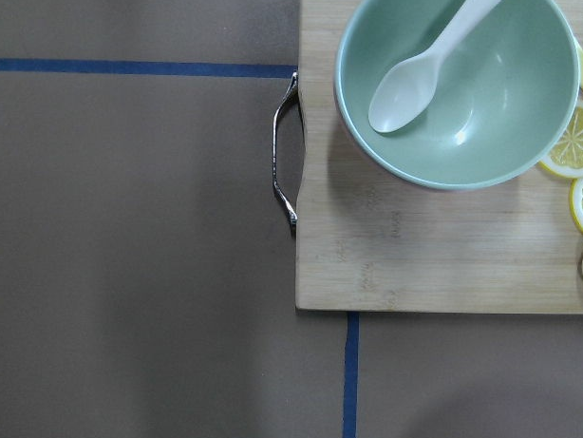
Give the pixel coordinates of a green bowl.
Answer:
(454, 85)

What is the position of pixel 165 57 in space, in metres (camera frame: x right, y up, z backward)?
(-0.096, 0.124, -0.336)

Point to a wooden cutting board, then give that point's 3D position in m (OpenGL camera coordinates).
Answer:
[415,255], at (0.090, -0.026, -0.317)

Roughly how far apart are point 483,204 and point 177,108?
0.24m

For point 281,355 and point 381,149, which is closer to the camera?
point 381,149

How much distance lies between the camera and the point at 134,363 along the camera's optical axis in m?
0.33

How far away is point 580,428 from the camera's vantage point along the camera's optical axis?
322 millimetres

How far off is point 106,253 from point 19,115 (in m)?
0.13

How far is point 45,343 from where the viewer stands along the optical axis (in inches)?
13.01

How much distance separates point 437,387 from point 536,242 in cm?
12.8

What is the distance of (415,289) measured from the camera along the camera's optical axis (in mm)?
317

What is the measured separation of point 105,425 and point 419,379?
0.771 ft

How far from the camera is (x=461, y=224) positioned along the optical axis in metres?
0.32

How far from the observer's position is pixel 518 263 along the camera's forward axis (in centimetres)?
31.7

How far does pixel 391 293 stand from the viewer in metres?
0.32

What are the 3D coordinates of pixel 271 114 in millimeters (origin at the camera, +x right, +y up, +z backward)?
(-15, 79, -333)

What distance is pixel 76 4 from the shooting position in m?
0.34
